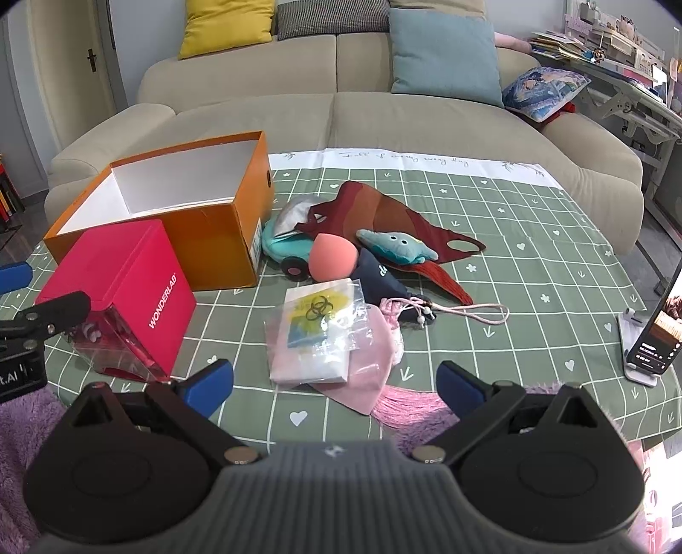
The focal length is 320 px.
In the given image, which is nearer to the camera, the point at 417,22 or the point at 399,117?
the point at 399,117

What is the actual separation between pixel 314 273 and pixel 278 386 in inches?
4.61

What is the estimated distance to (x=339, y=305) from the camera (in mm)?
275

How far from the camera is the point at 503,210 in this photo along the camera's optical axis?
18.08 inches

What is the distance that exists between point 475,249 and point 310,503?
0.403m

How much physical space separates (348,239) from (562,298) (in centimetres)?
27.6

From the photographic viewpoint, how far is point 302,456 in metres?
0.060

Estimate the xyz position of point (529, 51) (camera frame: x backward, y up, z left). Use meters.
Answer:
(-0.951, 1.077, -0.876)

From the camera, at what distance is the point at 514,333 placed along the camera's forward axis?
299 millimetres

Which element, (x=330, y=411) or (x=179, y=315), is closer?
(x=330, y=411)

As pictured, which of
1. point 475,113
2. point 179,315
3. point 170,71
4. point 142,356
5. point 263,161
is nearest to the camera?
point 142,356

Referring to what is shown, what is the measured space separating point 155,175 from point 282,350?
38.6 cm

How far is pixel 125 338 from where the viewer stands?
0.754ft

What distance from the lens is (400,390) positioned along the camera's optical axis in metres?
0.263

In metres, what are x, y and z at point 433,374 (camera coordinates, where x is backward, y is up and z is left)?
(-0.274, -0.079, -0.088)

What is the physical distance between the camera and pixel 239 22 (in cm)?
93.3

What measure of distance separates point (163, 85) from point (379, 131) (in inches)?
42.88

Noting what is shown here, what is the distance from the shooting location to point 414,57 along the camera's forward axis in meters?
0.903

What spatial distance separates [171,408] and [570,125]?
46.87 inches

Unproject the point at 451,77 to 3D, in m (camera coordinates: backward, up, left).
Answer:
(-0.905, 0.746, -0.408)

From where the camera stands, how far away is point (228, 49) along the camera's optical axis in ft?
3.316

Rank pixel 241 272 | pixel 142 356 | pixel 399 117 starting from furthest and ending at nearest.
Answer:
1. pixel 399 117
2. pixel 241 272
3. pixel 142 356

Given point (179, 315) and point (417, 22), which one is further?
point (417, 22)
